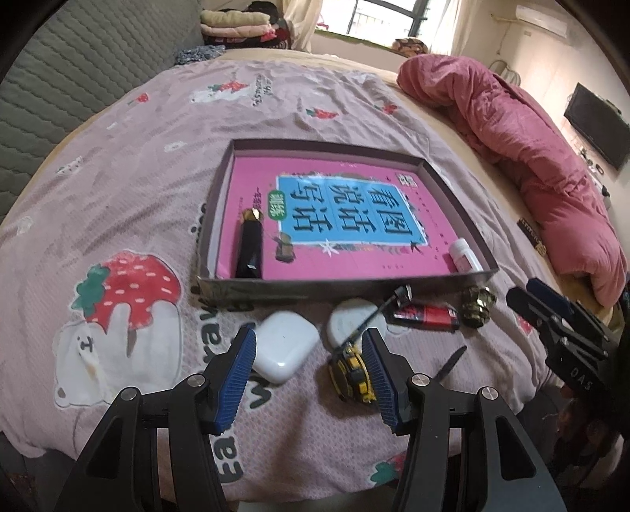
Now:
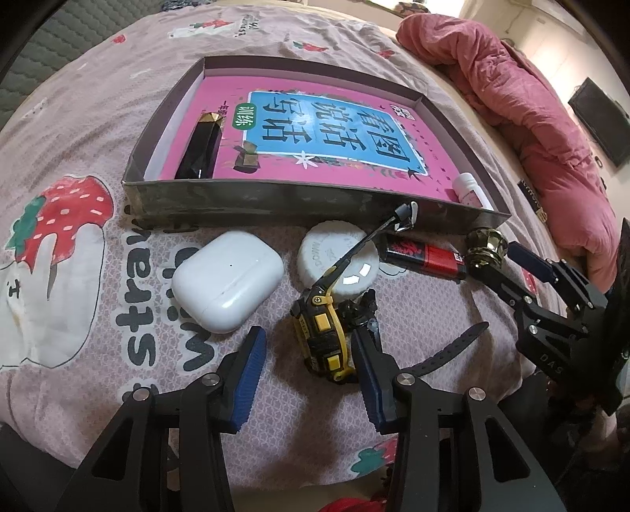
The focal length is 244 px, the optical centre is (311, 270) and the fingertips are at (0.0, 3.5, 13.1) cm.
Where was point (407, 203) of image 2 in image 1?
[403, 285]
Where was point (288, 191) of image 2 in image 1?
[321, 285]
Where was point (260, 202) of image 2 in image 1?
[300, 291]
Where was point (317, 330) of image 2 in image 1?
[351, 367]
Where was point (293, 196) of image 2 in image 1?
[324, 287]
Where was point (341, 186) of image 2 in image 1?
[358, 278]
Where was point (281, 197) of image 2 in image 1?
[316, 287]
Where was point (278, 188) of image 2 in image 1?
[315, 283]
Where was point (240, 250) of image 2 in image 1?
[288, 326]
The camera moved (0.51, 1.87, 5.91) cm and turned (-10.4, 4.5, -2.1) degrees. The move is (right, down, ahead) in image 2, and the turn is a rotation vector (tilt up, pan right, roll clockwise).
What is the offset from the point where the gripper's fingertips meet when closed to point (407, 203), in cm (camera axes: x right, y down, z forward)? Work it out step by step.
Same point in image 1: (403, 285)
Lens distortion: too large to triangulate
Depth by eye ~ 13.9 cm
Right of the camera ~ 6.0 cm
Down from the camera ~ -4.2 cm
Offset = (right, down, depth) - fingertips = (6.0, -4.2, 13.9) - (0.0, 3.5, 13.1) = (6.0, -7.7, 0.8) cm
Would the fingertips close on that exact spot? no
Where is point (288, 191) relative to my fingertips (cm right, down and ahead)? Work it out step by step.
Same point in image 1: (321, 285)
Lens distortion: small
Without the rotation = (321, 285) rotated by (10.4, -4.5, 2.1) degrees = (302, 241)
Disparity in y = 241 - 191 = 50 px
Pixels from centre = 241 - 270 = -29 px
Depth = (focal length * move down - pixels from centre * move ahead) / disparity = (244 * 1.87 - (-29) * 5.91) / 50 = (456.28 - (-171.39)) / 50 = 627.67 / 50 = 12.6 cm
Right of the camera ~ -1.2 cm
Down from the camera ~ -4.2 cm
Offset = (right, down, depth) - fingertips = (-1.2, -4.2, 12.6) - (0.0, 3.5, 13.1) = (-1.2, -7.7, -0.5) cm
Would the fingertips close on that exact spot? no
